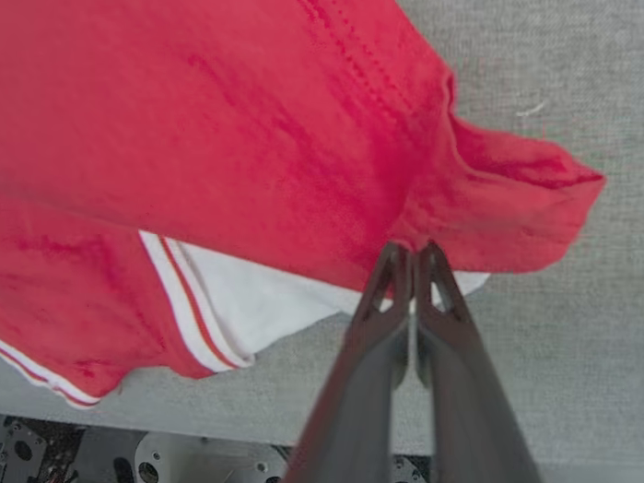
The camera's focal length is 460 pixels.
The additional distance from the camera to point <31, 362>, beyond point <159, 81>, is 5.7 cm.
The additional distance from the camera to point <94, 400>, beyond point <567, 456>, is 3.2 cm.
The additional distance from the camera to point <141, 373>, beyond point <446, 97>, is 8.8 cm.
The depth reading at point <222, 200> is 14.9 cm.
